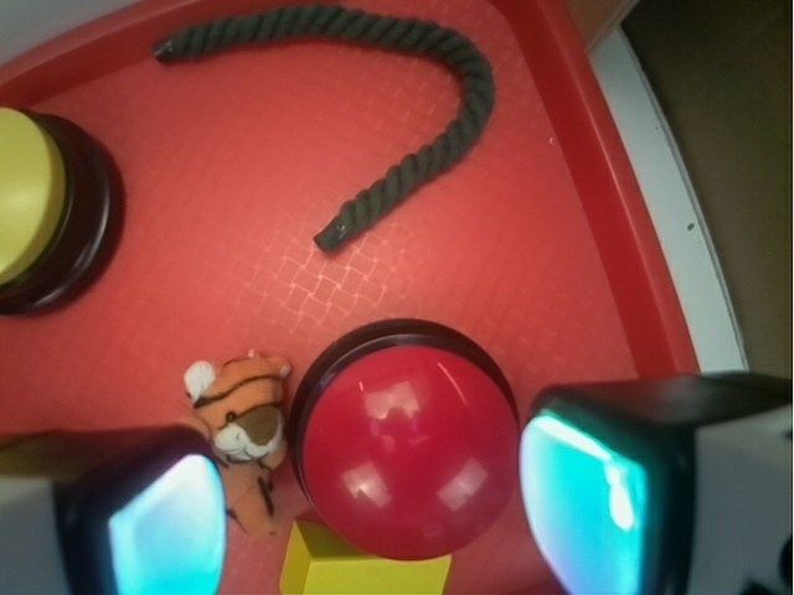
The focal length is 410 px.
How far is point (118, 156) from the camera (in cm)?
16.8
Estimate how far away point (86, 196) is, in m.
0.15
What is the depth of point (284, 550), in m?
0.16
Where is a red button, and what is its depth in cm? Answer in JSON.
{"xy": [407, 449], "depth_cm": 12.3}
